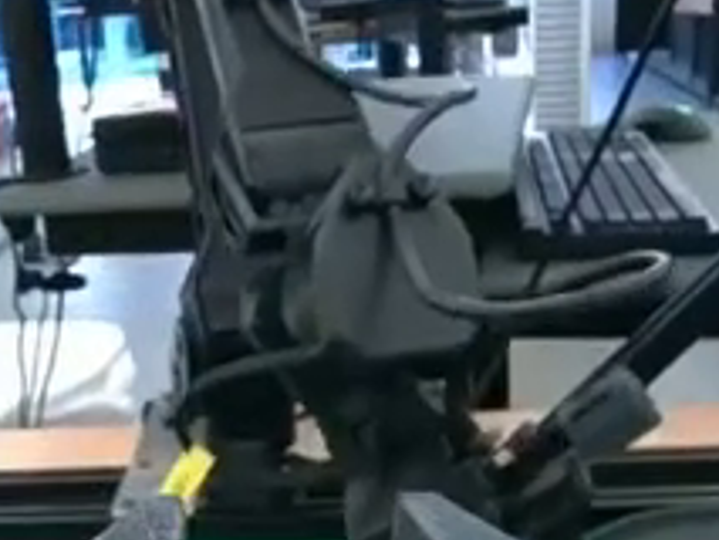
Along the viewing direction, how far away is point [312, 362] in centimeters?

42.3 cm

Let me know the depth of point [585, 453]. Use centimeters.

46.0 cm

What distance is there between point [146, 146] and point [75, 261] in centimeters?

13.0 cm

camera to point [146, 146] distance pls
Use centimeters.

94.0 cm

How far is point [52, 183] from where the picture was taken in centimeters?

95.7 cm

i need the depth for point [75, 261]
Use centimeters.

98.1 cm

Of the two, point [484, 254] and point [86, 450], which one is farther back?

point [484, 254]

